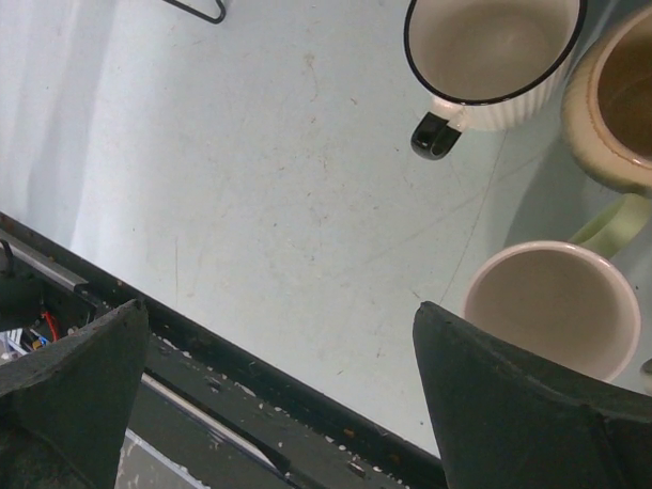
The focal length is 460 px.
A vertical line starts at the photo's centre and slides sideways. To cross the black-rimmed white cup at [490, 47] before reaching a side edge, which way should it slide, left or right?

right

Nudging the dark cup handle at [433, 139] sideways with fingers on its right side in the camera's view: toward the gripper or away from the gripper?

toward the gripper

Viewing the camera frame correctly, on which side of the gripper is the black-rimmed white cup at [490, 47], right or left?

right

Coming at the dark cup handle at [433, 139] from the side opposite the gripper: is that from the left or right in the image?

right

